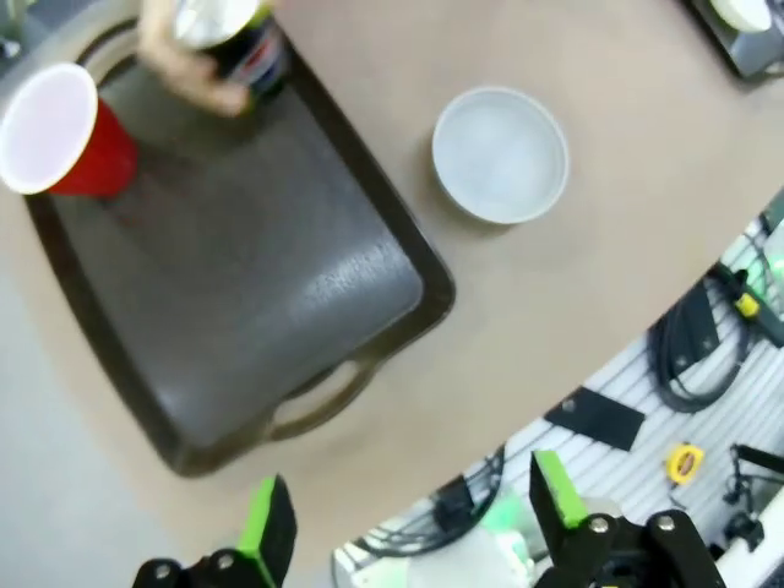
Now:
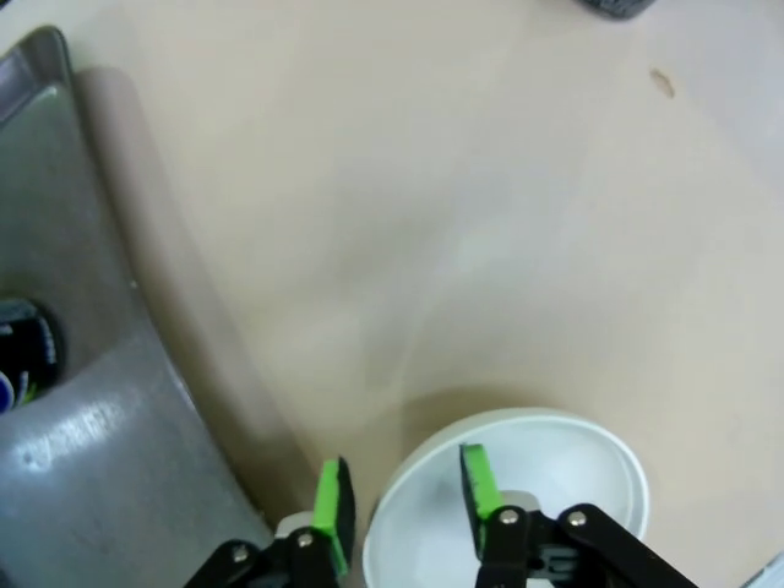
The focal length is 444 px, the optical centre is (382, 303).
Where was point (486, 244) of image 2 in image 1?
[429, 60]
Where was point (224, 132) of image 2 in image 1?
[314, 25]
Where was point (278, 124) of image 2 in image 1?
[336, 22]
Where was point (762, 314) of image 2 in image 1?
[595, 97]
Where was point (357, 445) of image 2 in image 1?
[390, 141]
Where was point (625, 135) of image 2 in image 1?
[484, 20]
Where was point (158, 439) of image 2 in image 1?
[292, 147]
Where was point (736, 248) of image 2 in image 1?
[563, 64]
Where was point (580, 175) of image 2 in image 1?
[465, 35]
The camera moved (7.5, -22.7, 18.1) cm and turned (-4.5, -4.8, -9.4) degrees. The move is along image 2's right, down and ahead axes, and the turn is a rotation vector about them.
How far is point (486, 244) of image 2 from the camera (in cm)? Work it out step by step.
Match in image 1: (429, 60)
Lens distortion: too large to triangulate
Estimated depth ~ 17.9 cm
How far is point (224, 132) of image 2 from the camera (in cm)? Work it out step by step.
Match in image 1: (314, 25)
Lens distortion: too large to triangulate
Estimated depth ~ 16.1 cm
